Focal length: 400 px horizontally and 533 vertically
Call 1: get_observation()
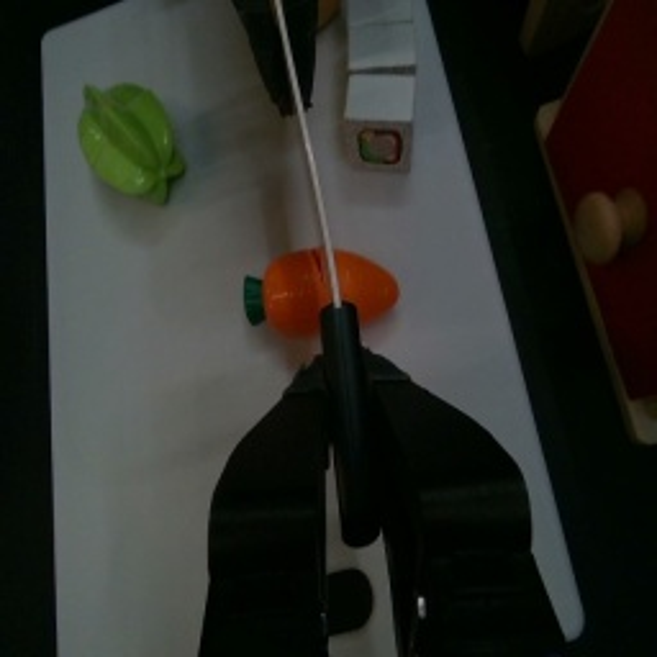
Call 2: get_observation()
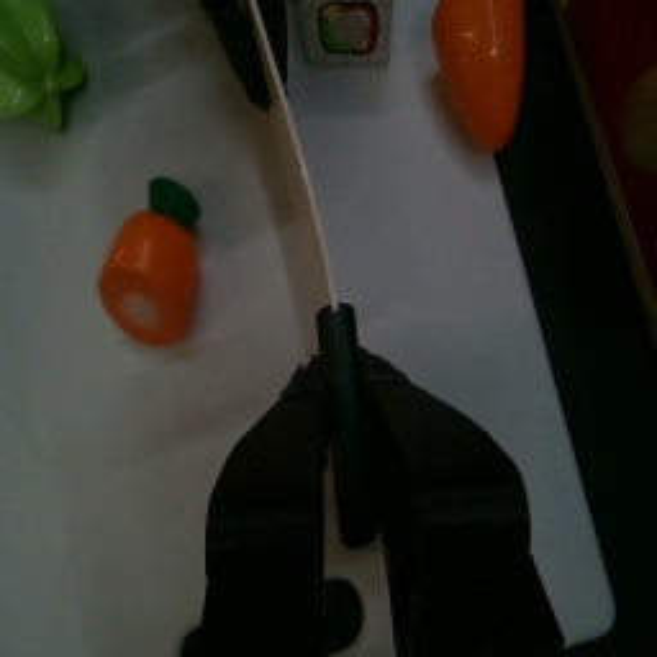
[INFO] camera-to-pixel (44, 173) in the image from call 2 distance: 206 mm
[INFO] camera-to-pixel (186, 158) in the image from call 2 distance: 198 mm
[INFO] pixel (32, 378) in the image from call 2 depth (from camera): 195 mm
